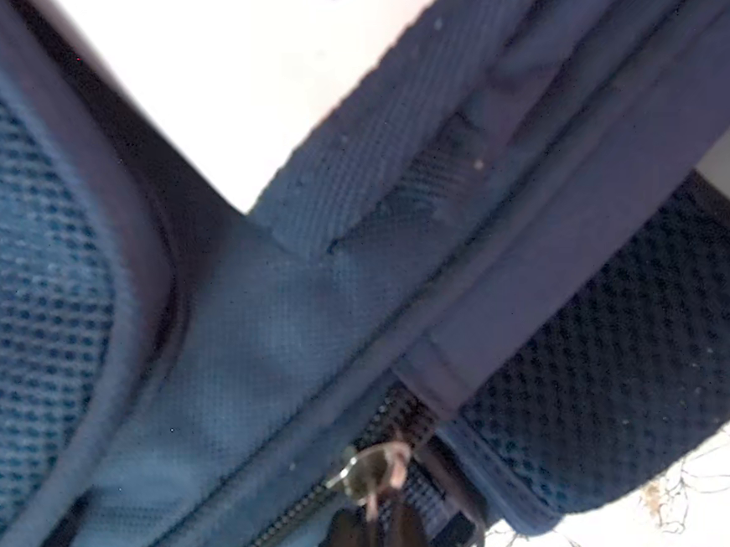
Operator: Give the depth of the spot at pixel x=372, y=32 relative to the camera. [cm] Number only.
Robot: 7.1
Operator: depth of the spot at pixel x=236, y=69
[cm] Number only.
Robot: 7.3
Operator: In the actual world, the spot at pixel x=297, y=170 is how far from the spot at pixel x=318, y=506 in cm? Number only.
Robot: 5.6
